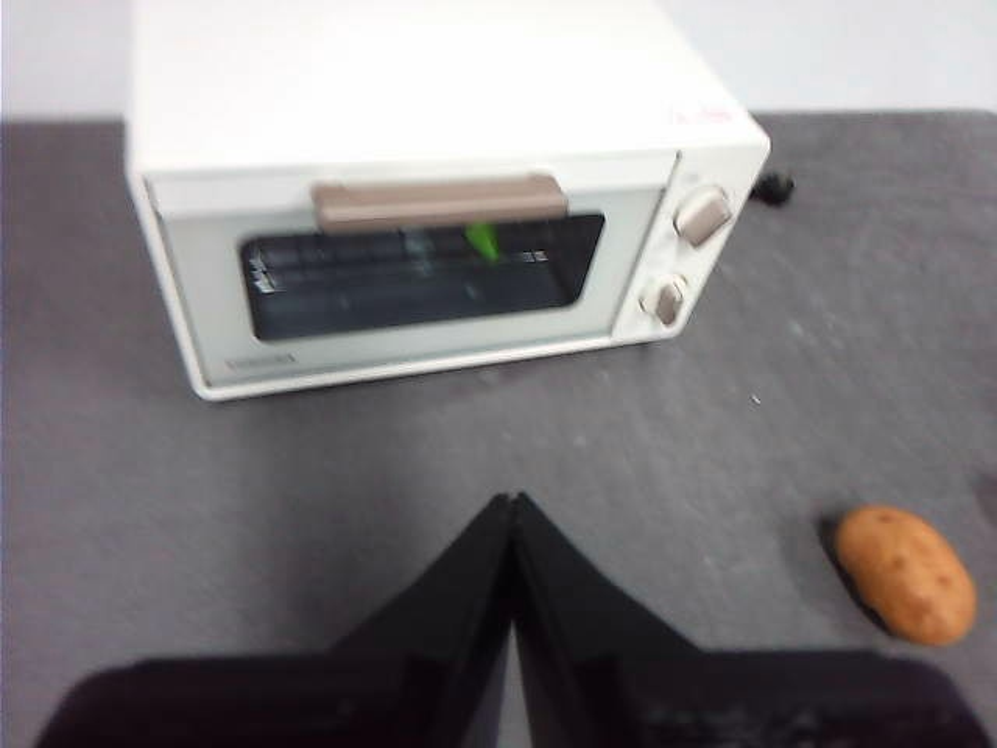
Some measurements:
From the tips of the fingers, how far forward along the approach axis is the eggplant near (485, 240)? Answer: about 0.348 m
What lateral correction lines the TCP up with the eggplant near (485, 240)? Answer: left 0.018 m
